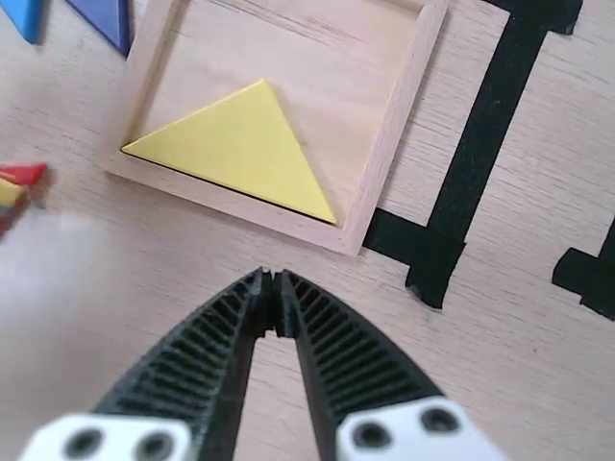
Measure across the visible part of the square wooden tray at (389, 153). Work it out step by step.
True span ≈ 12.1 cm
Opposite edges: (136, 37), (403, 130)
Span in pixels = √((403 - 136)² + (130 - 37)²) = 283 px
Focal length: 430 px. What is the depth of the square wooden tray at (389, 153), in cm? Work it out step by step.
Depth = focal length × true span / span in pixels = 430 × 12.1 / 283 = 18.4 cm
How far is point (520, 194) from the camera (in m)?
0.198
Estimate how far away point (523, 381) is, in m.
0.201
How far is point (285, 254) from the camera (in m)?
0.197
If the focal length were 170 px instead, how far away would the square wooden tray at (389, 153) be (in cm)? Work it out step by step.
Depth = focal length × true span / span in pixels = 170 × 12.1 / 283 = 7.3 cm
